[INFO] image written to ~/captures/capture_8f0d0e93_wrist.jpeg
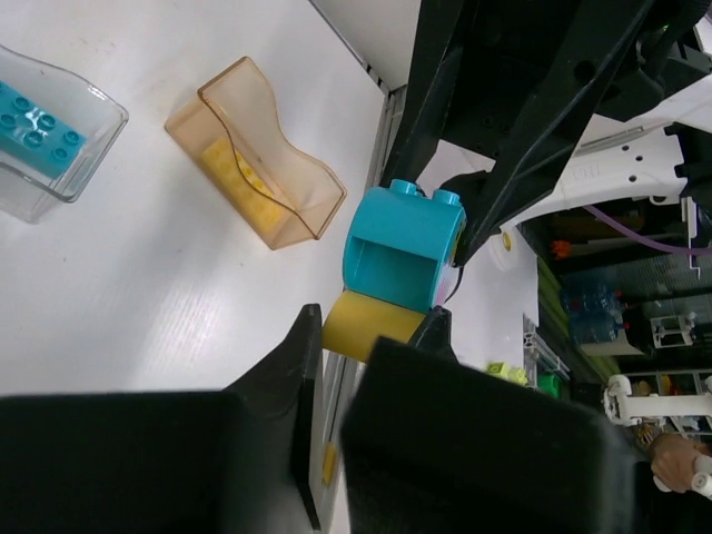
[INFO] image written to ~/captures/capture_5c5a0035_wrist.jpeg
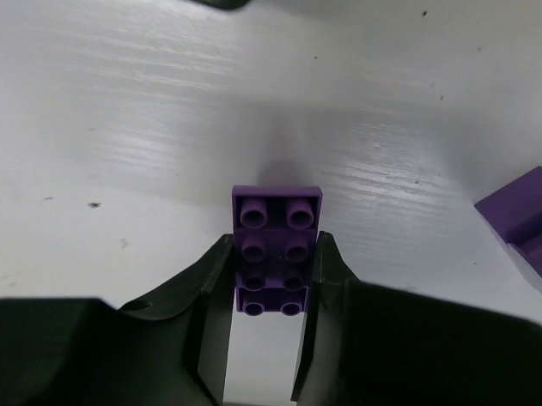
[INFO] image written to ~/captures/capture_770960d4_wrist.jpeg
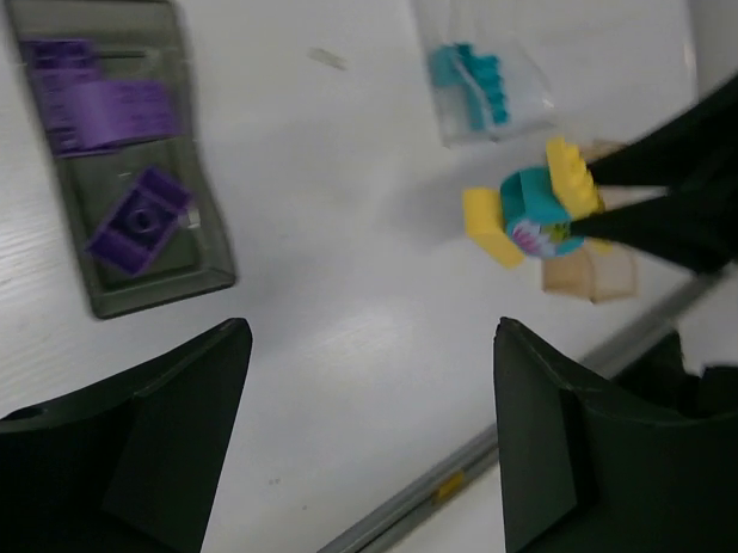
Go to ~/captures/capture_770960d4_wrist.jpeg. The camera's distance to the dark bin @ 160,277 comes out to 31.8cm.
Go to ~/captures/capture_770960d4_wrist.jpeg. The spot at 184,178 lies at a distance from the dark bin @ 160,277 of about 6.9cm.
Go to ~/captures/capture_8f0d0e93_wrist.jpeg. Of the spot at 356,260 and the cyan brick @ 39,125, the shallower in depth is the spot at 356,260.
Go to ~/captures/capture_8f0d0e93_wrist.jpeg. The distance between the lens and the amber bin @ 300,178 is 47.6cm.
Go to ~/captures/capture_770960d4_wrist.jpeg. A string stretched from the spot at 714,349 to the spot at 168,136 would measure 83.8cm.
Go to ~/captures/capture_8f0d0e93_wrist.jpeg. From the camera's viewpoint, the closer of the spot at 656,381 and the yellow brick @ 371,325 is the yellow brick @ 371,325.
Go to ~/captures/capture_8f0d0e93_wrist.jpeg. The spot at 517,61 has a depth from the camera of 18.7cm.
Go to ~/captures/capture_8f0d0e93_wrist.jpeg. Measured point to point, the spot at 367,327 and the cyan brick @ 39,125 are 28.0cm apart.
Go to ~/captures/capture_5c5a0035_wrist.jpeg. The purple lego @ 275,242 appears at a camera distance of 13.6cm.
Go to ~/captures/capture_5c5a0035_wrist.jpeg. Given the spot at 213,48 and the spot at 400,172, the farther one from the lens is the spot at 400,172.
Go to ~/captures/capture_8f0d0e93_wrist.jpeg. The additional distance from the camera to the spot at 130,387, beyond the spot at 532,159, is 13.4cm.
